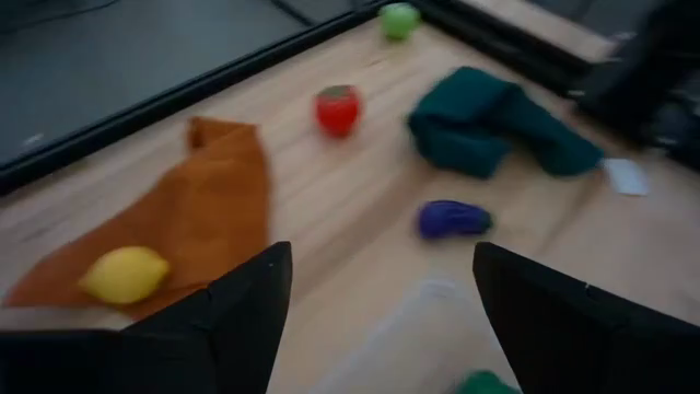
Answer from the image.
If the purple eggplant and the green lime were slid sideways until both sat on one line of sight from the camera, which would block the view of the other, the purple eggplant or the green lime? the purple eggplant
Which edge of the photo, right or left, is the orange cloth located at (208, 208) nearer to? left
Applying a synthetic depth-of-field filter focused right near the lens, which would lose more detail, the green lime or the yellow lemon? the green lime
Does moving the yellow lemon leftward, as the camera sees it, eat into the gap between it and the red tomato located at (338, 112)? no
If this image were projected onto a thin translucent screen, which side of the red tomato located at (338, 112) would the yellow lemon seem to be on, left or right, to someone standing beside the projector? left
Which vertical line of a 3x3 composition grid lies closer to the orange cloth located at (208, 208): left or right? left
